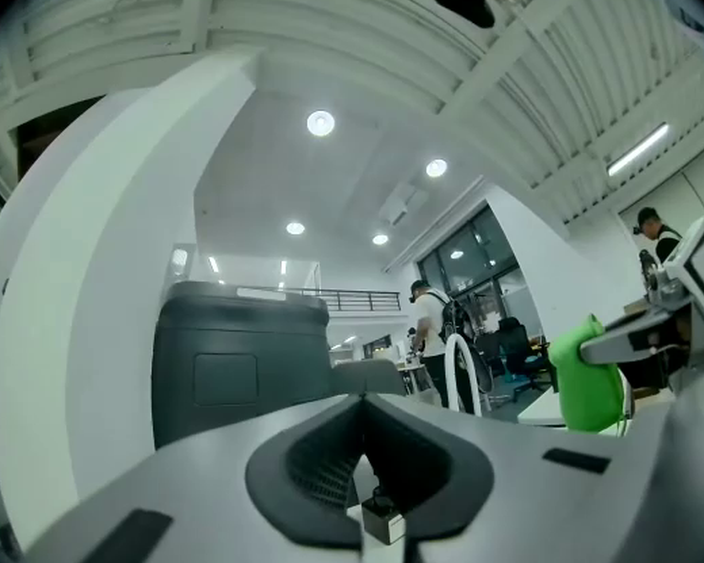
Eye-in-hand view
**Question:** Need depth of the surface at (382, 141) from the camera. (Unit: metres) Leave out the unit.
**Answer:** 3.63

**Question:** How far is the surface at (382, 141) away from the surface at (331, 267), in metres? Leave out the unit.
**Answer:** 3.78

**Question:** Need the farther of the surface at (404, 276) and the surface at (448, 217) from the camera.
**Answer:** surface at (404, 276)

**Question:** When you look at this picture and think about how far things are from the camera, which would you say is nearer, the surface at (274, 234) or the surface at (196, 154)?
**Answer:** surface at (196, 154)

**Question:** Find the distance between the surface at (291, 221) and the camera. (Unit: metres) Leave out the unit.
**Answer:** 5.08

**Question:** Distance of the surface at (331, 267) from the lens, in metres? Leave out the unit.
**Answer:** 6.31

